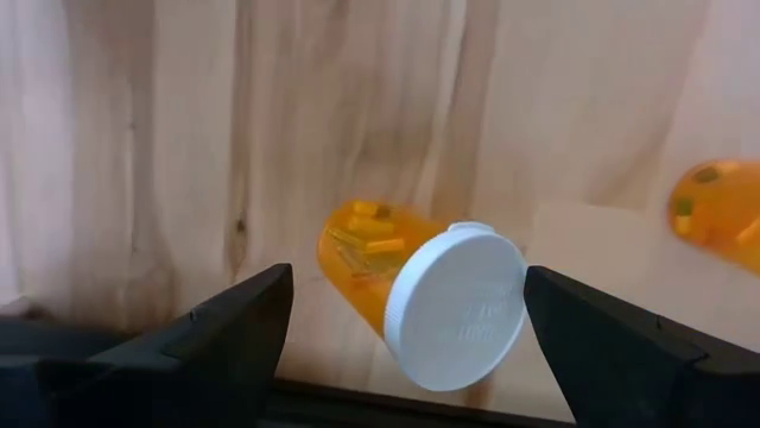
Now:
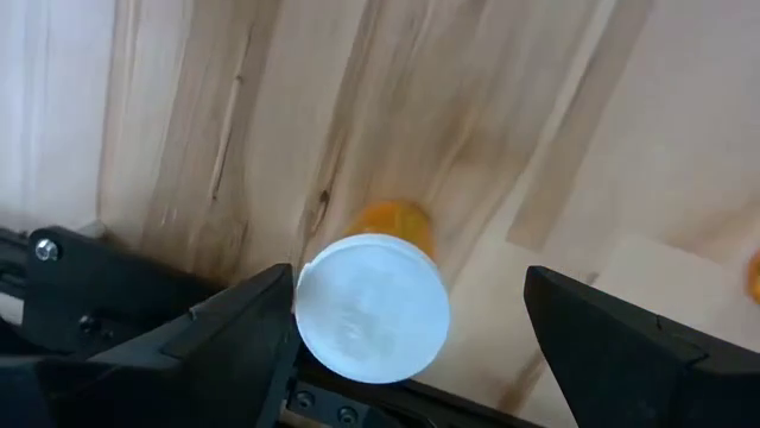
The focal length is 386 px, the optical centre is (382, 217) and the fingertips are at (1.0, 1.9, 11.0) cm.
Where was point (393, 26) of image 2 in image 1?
[268, 45]
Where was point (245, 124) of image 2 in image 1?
[147, 170]
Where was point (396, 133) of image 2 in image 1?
[294, 149]
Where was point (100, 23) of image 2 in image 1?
out of view
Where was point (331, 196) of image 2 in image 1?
[248, 224]
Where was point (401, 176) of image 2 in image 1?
[311, 188]
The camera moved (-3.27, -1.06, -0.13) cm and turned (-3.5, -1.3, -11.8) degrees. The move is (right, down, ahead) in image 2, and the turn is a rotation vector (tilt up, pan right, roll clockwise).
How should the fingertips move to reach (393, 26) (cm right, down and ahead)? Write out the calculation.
Same point in image 1: (268, 45)
Lens distortion: small
Corrected for the turn = (268, 45) rotated by (3.5, 1.3, 11.8) degrees = (315, -2)
Shift in x = 315 - 393 = -78 px
Pixels from centre = 315 - 382 = -67 px
Depth = (focal length * move right - pixels from centre * move ahead) / shift = (386 * (-3.27) - (-67) * (-0.13)) / (-78) = (-1262.22 - 8.71) / (-78) = -1270.93 / (-78) = 16.3 cm
Right of the camera = (x - centre x) * depth / focal length = (393 - 382) * 16.3 / 386 = 0.5 cm
Down from the camera = (y - centre y) * depth / focal length = (26 - 217) * 16.3 / 386 = -8.1 cm
Offset = (right, down, depth) - fingertips = (0.5, -8.1, 16.3) - (1.0, 1.9, 11.0) = (-0.5, -10.0, 5.3) cm
Between the fingers? no
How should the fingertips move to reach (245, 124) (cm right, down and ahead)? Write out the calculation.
Same point in image 1: (147, 170)
Lens distortion: small
Corrected for the turn = (147, 170) rotated by (3.5, 1.3, 11.8) degrees = (173, 100)
Shift in x = 173 - 245 = -72 px
Pixels from centre = 173 - 382 = -209 px
Depth = (focal length * move right - pixels from centre * move ahead) / shift = (386 * (-3.27) - (-209) * (-0.13)) / (-72) = (-1262.22 - 27.17) / (-72) = -1289.39 / (-72) = 17.9 cm
Right of the camera = (x - centre x) * depth / focal length = (245 - 382) * 17.9 / 386 = -6.4 cm
Down from the camera = (y - centre y) * depth / focal length = (124 - 217) * 17.9 / 386 = -4.3 cm
Offset = (right, down, depth) - fingertips = (-6.4, -4.3, 17.9) - (1.0, 1.9, 11.0) = (-7.4, -6.2, 6.9) cm
Between the fingers? no
